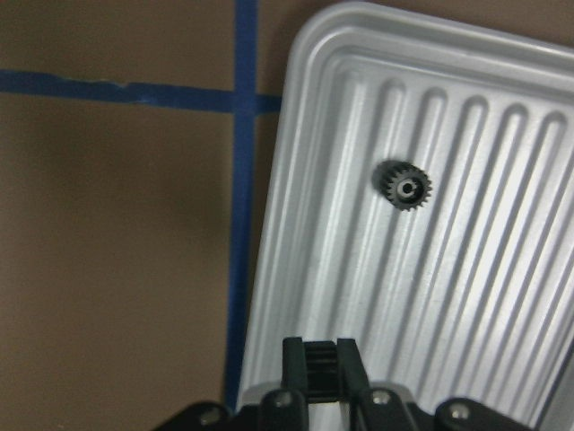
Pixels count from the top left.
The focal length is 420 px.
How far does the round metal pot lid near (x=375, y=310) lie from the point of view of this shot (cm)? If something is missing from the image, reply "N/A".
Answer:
N/A
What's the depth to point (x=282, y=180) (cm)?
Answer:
20.0
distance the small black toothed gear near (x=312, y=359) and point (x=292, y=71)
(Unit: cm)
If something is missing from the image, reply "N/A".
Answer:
12.0
